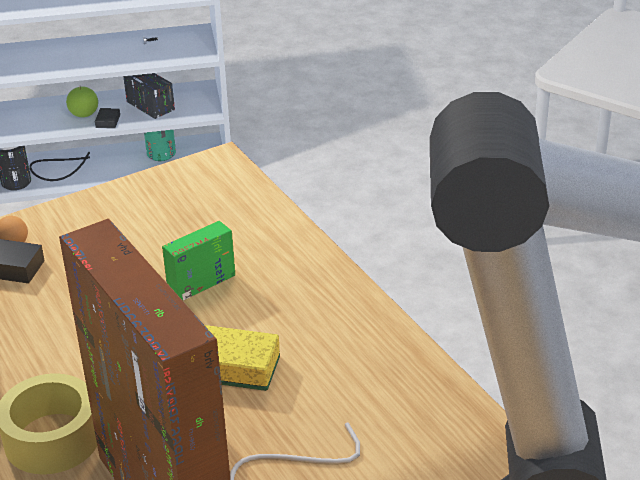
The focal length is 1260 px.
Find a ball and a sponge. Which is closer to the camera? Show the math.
Ball: at (13, 229), depth ≈ 162.5 cm
Sponge: at (246, 357), depth ≈ 142.0 cm
Compare the depths: 142.0 < 162.5
Answer: sponge
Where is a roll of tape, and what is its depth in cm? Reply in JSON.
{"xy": [40, 404], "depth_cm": 138.9}
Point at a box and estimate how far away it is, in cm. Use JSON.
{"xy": [199, 260], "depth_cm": 154.1}
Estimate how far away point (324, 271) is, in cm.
159.7
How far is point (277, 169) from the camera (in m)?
3.33
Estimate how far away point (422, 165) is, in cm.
333.2
